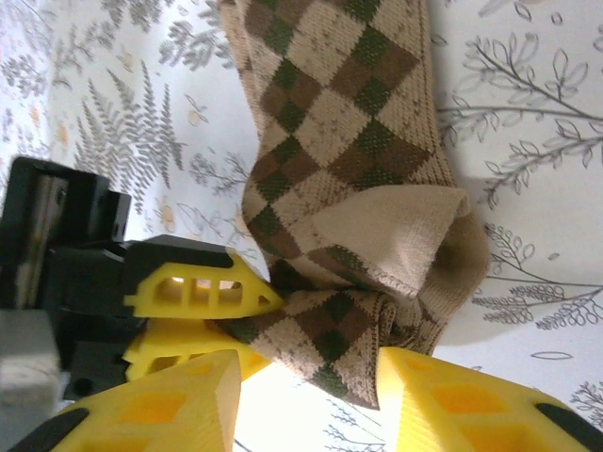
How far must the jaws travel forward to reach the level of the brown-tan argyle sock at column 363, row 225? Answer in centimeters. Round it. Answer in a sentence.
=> Projected onto the approach axis, the distance from the fingertips to the brown-tan argyle sock at column 363, row 225 comes to 4 cm.
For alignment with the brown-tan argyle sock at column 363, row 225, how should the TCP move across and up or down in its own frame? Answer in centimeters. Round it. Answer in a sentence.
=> To line the gripper up with the brown-tan argyle sock at column 363, row 225 in its own frame, it should move 2 cm to the right and 2 cm up.
